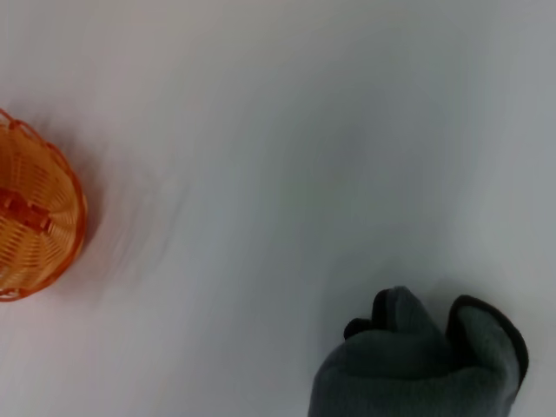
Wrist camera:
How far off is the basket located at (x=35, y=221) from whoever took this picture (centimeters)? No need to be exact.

around 31 centimetres

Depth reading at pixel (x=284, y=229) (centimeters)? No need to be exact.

around 32 centimetres

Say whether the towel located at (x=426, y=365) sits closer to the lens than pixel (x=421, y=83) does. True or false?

true

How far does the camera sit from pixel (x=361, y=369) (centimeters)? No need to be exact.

around 25 centimetres

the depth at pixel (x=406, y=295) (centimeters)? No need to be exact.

around 28 centimetres

